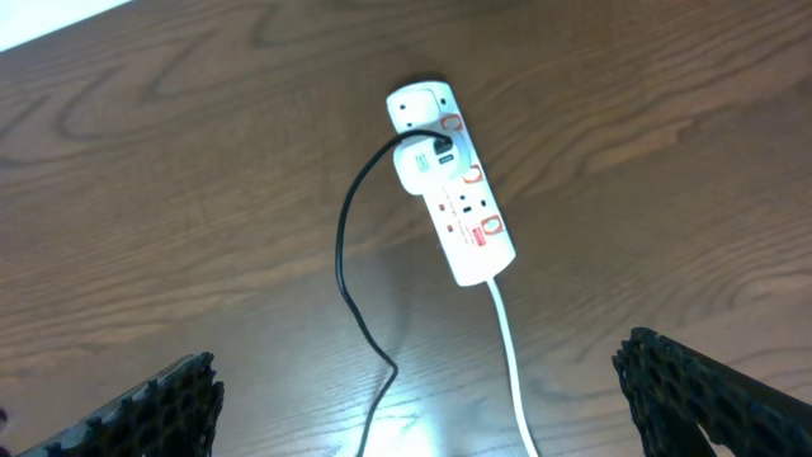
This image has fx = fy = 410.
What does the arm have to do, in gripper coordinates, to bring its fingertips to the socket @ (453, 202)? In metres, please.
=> 0.049 to the right, 0.077 down, 0.310 forward
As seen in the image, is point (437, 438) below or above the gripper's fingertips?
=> below
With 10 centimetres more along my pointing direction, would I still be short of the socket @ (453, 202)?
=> yes
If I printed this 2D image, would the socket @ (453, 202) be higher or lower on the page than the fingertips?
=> higher
